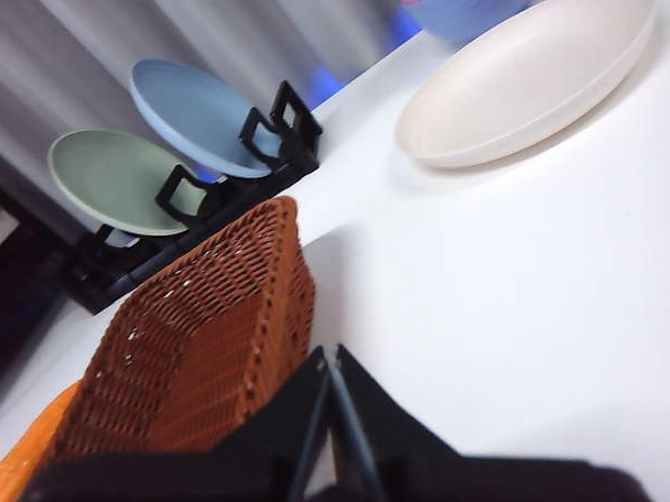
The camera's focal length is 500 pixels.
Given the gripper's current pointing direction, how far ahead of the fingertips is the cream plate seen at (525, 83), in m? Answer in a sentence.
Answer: The remaining forward travel before the fingers are even with the cream plate seen at (525, 83) is 0.315 meters.
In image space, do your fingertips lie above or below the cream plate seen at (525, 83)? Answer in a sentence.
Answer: The fingertips appear below the cream plate seen at (525, 83) in the photo.
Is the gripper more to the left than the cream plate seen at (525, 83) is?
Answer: yes
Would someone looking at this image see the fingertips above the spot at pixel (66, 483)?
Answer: Yes.
